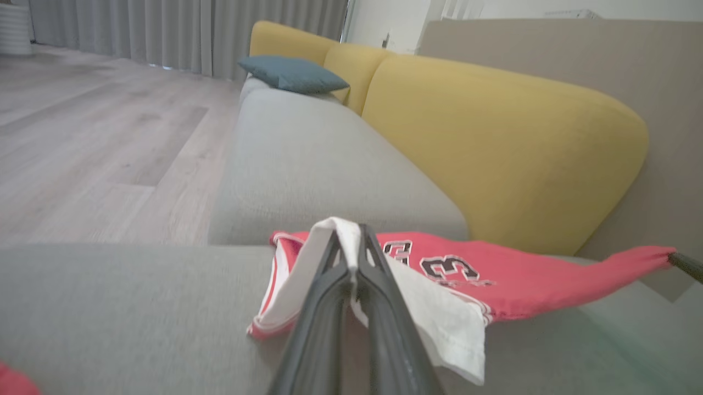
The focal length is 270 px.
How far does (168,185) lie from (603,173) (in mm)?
1308

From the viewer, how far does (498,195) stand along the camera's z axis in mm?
625

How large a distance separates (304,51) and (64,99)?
5.569ft

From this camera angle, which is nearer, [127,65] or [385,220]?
[385,220]

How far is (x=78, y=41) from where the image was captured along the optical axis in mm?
2475

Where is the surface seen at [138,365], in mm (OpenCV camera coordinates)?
(-149, 110, 181)

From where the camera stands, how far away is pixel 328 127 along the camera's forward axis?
0.900 meters

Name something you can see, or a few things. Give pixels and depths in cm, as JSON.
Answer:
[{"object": "pale wood floor", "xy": [82, 137], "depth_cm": 113.1}, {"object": "yellow backrest", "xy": [494, 148], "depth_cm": 64.9}]

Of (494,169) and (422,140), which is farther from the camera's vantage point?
(422,140)

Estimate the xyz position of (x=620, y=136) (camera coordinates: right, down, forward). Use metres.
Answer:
(0.543, -0.147, 0.515)

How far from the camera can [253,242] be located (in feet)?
1.487

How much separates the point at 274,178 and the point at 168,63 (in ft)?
10.723

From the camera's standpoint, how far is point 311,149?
66.4cm

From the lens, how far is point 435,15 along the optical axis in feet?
4.895

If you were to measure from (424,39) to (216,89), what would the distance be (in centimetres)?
192.6

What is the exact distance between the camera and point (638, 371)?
11.09 inches

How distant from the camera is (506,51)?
1015mm

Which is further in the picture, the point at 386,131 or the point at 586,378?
the point at 386,131
